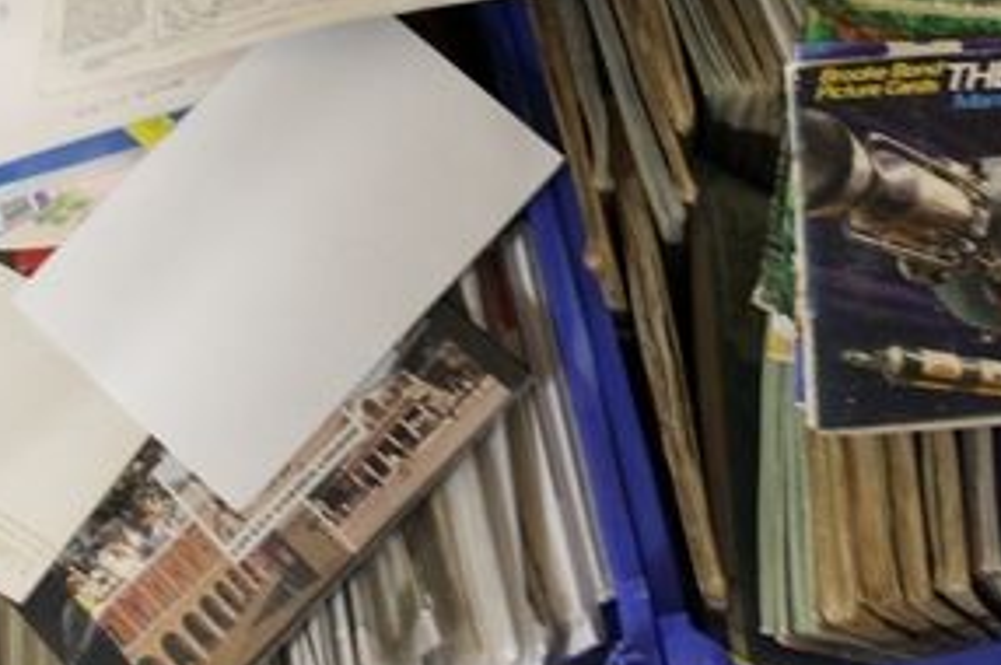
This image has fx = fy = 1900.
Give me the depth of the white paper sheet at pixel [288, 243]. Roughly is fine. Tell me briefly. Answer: Maybe 0.77 m.
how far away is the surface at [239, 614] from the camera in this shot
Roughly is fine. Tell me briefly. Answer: Maybe 0.72 m.
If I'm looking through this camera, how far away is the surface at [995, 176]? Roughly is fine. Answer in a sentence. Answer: The depth is 0.66 m.
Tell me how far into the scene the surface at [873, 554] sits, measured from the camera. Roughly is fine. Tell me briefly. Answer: About 0.65 m from the camera.
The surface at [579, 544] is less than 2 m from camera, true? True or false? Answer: true
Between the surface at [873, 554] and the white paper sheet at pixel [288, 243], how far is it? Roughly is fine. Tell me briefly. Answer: 0.27 m
